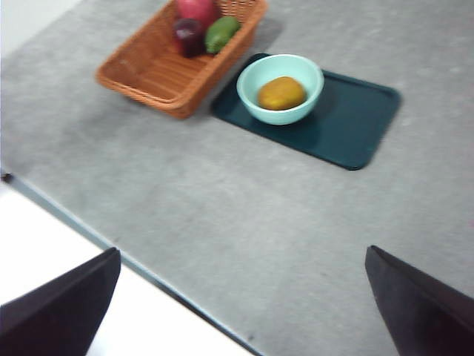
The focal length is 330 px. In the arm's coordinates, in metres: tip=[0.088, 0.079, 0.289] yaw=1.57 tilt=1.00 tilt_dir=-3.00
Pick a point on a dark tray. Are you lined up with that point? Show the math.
Dark tray: at (341, 133)
Where the gripper would land if it went straight down: below the picture
Offset right in the picture ~ 0.091 m
Offset up in the picture ~ 0.292 m
Picture right, in the arm's axes = (cos(yaw), sin(yaw)) = (cos(1.57), sin(1.57)) = (0.001, 1.000)
Picture up, in the arm's axes = (-sin(yaw), cos(yaw)) = (-1.000, 0.001)
Move = offset right * picture right + offset up * picture up = 0.091 * (0.001, 1.000) + 0.292 * (-1.000, 0.001) = (-0.292, 0.091) m
New position = tip + move = (0.088, 0.079) + (-0.292, 0.091) = (-0.204, 0.170) m
Length of the move = sqrt((-0.292)**2 + 0.091**2) = 0.306 m
Lined up (within 0.02 m)? 0.306 >= 0.02, so no
